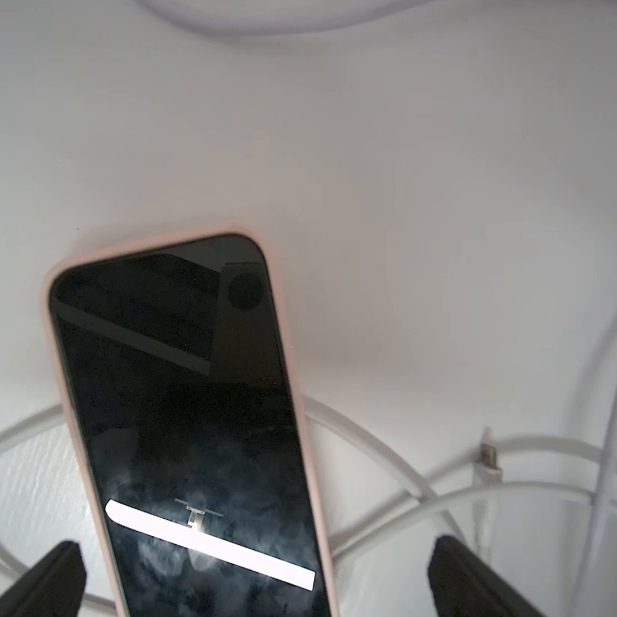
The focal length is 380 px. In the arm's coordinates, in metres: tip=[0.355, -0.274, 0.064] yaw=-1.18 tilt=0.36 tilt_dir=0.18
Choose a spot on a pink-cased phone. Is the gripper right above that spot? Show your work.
Pink-cased phone: pixel (173, 239)
Where the gripper would land: (253, 472)
Offset right in the image ~ -0.026 m
Offset up in the image ~ 0.076 m
Image right, in the arm's axes = (cos(yaw), sin(yaw)) = (cos(-1.18), sin(-1.18)) = (0.381, -0.925)
Image up, in the arm's axes = (-sin(yaw), cos(yaw)) = (0.925, 0.381)
Move = offset right * image right + offset up * image up = -0.026 * (0.381, -0.925) + 0.076 * (0.925, 0.381) = (0.060, 0.053) m
Goal = tip + move = (0.355, -0.274) + (0.060, 0.053) = (0.415, -0.221) m
Length of the move = sqrt(0.060**2 + 0.053**2) = 0.080 m
Lined up (within 0.02 m)? 0.080 >= 0.02, so no
